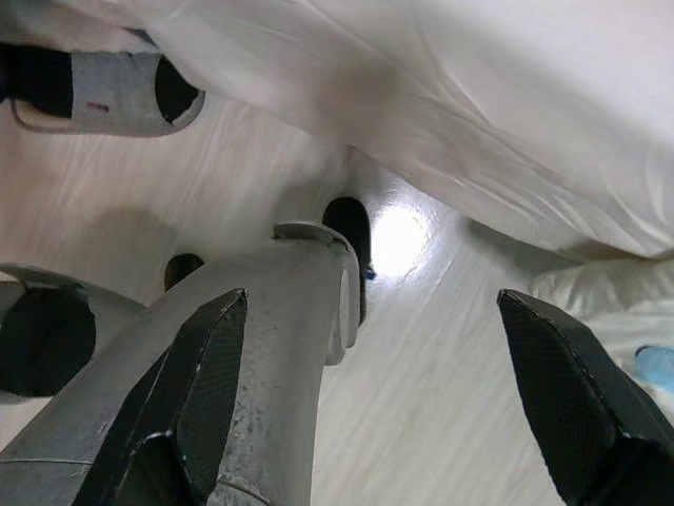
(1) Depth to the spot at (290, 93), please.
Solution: The spot at (290, 93) sits about 29.5 cm away.
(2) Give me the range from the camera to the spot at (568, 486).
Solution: 7.9 cm.
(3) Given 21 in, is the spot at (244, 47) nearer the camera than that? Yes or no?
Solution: Yes
